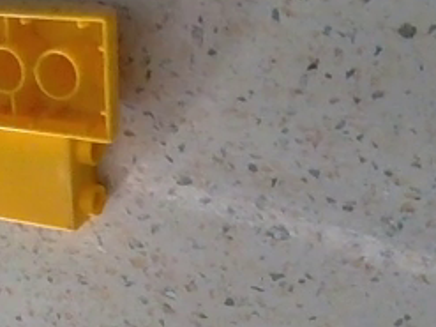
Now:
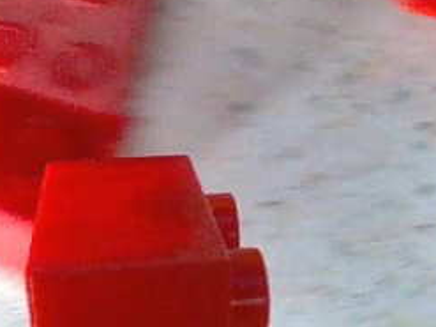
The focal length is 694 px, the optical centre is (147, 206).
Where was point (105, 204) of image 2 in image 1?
moved
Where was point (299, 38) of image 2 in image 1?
out of view
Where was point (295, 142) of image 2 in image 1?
out of view
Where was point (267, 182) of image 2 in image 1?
out of view
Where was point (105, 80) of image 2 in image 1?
out of view
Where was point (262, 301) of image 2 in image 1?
on the gripper
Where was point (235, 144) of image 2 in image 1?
out of view
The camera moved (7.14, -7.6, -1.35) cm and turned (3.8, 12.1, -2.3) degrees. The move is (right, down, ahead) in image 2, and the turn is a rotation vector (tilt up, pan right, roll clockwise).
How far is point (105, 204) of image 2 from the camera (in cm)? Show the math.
In image 1: it moved, so can't triangulate
Estimated depth ≈ 7.9 cm
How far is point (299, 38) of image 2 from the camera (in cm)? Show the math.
In image 1: out of view, so can't triangulate
Estimated depth ≈ 13.8 cm
